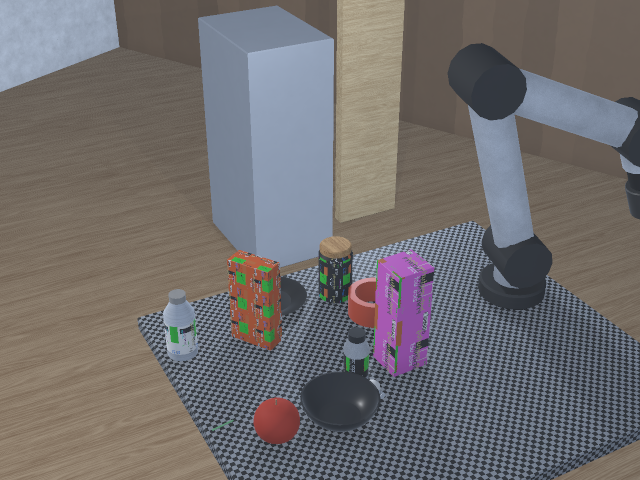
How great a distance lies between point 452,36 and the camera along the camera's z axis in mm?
4019

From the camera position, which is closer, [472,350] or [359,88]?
[472,350]

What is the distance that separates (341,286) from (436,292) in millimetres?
204

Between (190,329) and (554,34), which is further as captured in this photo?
(554,34)

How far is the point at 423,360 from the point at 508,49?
2610 millimetres

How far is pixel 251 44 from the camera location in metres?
2.842

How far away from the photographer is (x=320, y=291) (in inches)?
69.38

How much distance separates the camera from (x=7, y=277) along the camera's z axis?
3.184m

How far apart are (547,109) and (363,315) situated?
50.7 cm

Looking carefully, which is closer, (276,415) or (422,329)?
(276,415)

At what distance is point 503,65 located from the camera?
1.469 metres

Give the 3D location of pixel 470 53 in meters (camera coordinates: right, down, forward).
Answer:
(0.261, -0.323, 1.532)

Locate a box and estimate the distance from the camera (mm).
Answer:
[255,299], 1592 mm

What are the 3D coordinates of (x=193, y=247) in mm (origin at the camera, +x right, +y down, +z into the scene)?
(-480, 28, 3359)

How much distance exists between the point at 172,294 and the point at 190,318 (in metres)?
0.054

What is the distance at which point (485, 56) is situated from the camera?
150.2 cm

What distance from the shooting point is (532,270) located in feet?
5.614

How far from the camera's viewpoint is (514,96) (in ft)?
4.935
